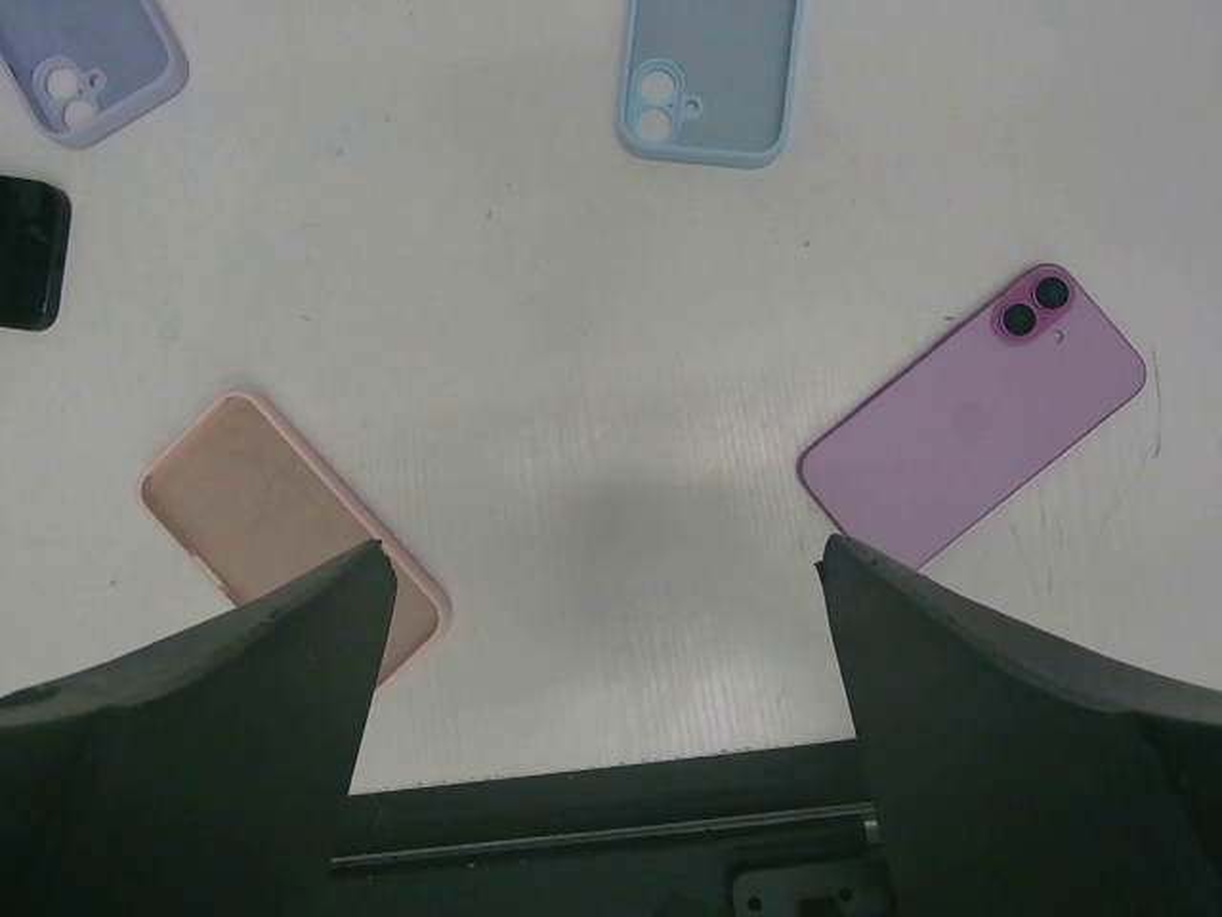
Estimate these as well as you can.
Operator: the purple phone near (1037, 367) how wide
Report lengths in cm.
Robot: Around 7.0 cm.
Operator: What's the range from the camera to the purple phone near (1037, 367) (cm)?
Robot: Around 32.2 cm.
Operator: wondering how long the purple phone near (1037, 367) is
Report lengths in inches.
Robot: Around 5.7 in.
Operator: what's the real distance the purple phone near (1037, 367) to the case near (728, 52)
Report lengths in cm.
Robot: Around 19.6 cm.
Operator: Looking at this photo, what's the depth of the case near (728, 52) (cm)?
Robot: Around 33.3 cm.
